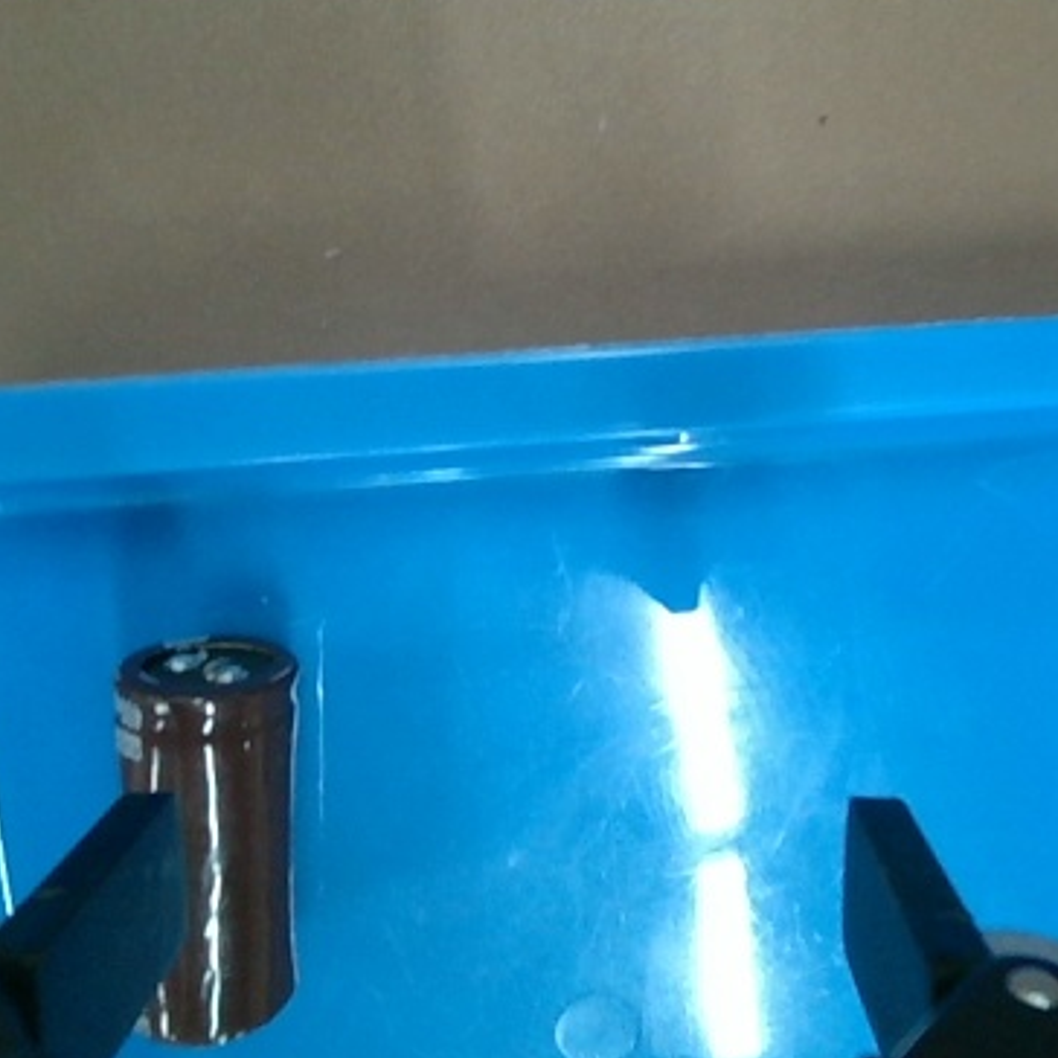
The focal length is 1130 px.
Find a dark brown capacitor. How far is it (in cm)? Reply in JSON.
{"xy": [204, 704], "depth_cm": 17.7}
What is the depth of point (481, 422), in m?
0.17
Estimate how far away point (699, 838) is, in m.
0.22
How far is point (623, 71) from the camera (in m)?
0.20
